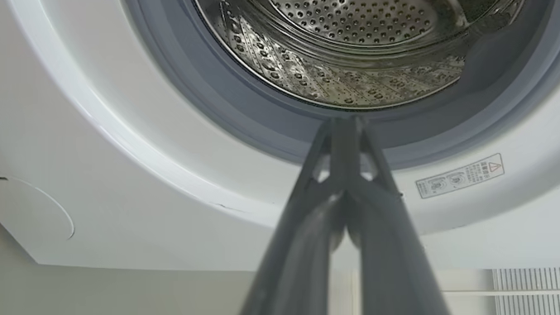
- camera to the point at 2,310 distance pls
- ~0.592 metres.
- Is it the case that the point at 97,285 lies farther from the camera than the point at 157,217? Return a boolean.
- True
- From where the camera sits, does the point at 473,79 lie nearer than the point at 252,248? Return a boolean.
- True
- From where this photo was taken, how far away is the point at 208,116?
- ~0.383 metres.
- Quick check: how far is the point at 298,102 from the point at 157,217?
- ~0.192 metres.
